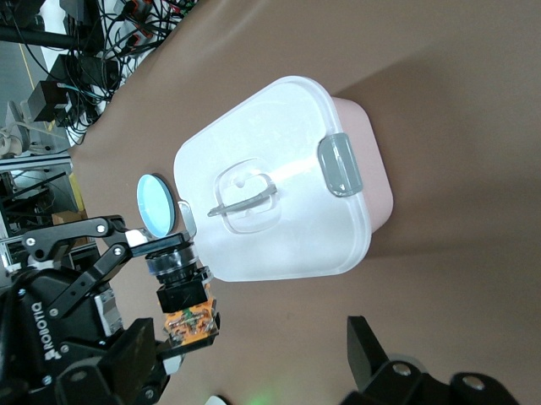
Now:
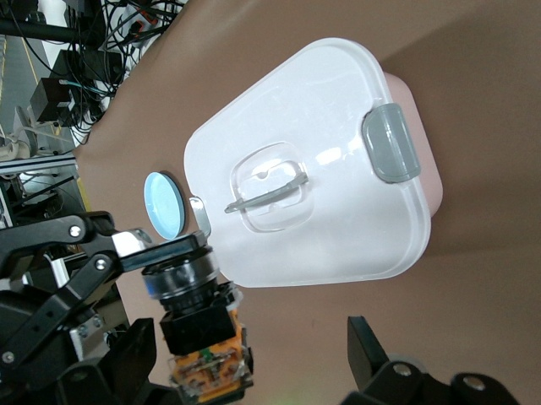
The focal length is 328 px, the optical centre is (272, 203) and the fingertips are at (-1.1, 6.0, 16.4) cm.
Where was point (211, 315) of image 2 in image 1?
[191, 286]
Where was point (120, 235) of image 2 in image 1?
[130, 232]
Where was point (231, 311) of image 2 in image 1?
[205, 284]
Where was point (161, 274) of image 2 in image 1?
[158, 258]
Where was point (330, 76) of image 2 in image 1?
[293, 107]
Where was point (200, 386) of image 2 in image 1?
[183, 334]
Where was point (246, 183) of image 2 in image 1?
[227, 191]
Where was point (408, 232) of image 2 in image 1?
[353, 237]
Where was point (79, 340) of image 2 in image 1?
[101, 303]
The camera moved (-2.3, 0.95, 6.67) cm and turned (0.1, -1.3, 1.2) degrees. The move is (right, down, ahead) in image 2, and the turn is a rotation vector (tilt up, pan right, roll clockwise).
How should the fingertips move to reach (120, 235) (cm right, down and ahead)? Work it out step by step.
In image 1: (130, 232)
Lens distortion: small, but the shift is too small to rely on once the turn is undone
Depth: about 16.6 cm
Right of the camera = (x - centre x) * depth / focal length = (120 - 272) * 16.6 / 328 = -7.7 cm
Down from the camera = (y - centre y) * depth / focal length = (235 - 203) * 16.6 / 328 = 1.6 cm
From the fingertips = (right, down, depth) - fingertips = (-7.7, 1.6, 16.6) - (-1.1, 6.0, 16.4) = (-6.6, -4.4, 0.2) cm
Between the fingers? no
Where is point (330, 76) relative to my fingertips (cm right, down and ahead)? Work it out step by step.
In image 1: (293, 107)
Lens distortion: small
With the camera's turn undone = (293, 107) rotated by (-0.1, 1.3, -1.2) degrees = (298, 107)
Shift in x = 298 - 330 = -32 px
Pixels from centre = 298 - 272 = 26 px
Depth = (focal length * move right - pixels from centre * move ahead) / shift = (328 * (-2.3) - 26 * 6.67) / (-32) = (-754.4 - 173.42) / (-32) = -927.82 / (-32) = 29.0 cm
Right of the camera: about 5.1 cm
Down from the camera: about -11.4 cm
From the fingertips = (right, down, depth) - fingertips = (5.1, -11.4, 29.0) - (-1.1, 6.0, 16.4) = (6.2, -17.4, 12.6) cm
Between the fingers? no
